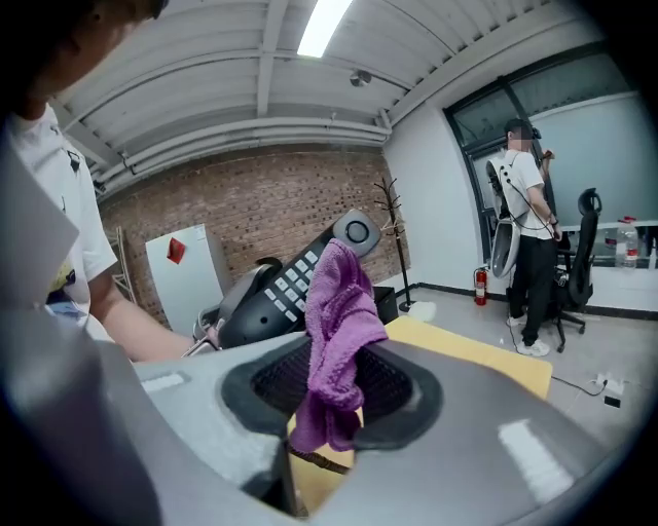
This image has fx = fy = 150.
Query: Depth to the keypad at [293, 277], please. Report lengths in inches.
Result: 5.1
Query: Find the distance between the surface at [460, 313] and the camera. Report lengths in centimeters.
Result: 150.5
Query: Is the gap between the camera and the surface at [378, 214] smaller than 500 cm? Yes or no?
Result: yes
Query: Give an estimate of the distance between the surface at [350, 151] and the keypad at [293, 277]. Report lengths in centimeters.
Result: 261.3
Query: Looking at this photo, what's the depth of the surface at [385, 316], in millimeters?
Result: 1493
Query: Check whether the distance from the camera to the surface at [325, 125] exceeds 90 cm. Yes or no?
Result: yes
